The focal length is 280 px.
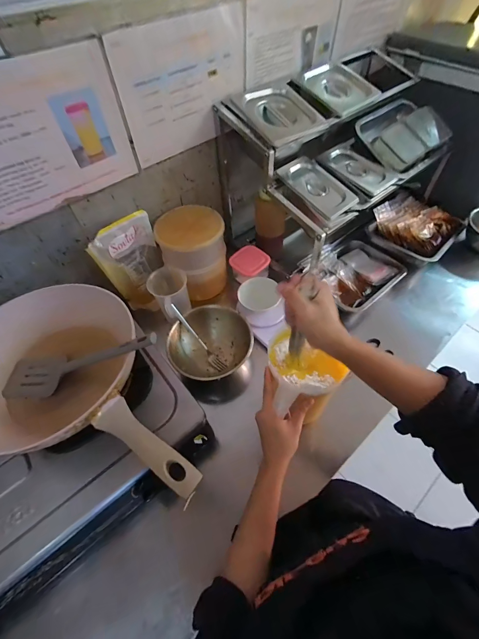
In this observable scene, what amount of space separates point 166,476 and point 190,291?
0.558 m

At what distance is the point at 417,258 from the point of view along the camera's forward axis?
0.773 meters

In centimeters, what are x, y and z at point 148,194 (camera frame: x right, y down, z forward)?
(-21.4, -29.3, 66.3)

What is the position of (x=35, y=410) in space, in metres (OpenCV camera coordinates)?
(-0.360, 0.160, 0.498)

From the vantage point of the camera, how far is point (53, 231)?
0.572 m

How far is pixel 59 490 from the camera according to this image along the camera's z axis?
481 mm

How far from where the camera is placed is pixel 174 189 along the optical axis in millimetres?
702

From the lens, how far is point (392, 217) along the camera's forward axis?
2.925 feet

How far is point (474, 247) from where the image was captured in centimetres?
87.7

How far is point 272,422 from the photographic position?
1.439ft

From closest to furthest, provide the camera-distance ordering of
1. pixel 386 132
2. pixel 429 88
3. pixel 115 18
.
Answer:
1. pixel 115 18
2. pixel 386 132
3. pixel 429 88

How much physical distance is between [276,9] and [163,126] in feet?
1.156

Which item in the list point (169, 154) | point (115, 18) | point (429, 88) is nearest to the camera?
point (115, 18)

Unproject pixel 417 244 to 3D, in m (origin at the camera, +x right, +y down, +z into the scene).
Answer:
(0.529, -0.224, 0.839)

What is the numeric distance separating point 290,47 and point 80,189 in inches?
23.75

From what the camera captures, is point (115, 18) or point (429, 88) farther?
point (429, 88)

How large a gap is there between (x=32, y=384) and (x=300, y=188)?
27.16 inches

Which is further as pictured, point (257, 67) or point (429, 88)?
point (429, 88)

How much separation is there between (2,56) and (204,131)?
1.215 feet

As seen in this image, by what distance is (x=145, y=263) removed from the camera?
0.702 m

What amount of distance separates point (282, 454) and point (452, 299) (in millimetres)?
724

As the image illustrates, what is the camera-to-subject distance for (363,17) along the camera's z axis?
2.491ft

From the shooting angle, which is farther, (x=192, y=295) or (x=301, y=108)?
(x=192, y=295)
